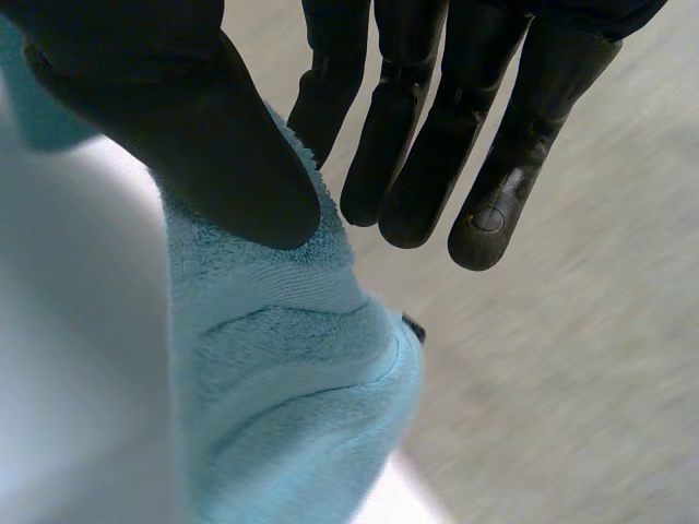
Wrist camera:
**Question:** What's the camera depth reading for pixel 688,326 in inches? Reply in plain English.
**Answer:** Pixel 688,326 has a depth from the camera of 20.7 inches.

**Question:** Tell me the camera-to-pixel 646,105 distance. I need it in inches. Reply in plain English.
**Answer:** In camera coordinates, pixel 646,105 has a depth of 21.4 inches.

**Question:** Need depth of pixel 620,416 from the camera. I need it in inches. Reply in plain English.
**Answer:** Along the camera's viewing axis, pixel 620,416 is 21.6 inches out.

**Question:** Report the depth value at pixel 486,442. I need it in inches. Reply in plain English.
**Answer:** Pixel 486,442 has a depth from the camera of 23.6 inches.

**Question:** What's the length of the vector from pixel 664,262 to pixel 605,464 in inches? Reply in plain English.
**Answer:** The 3D distance between pixel 664,262 and pixel 605,464 comes to 10.6 inches.

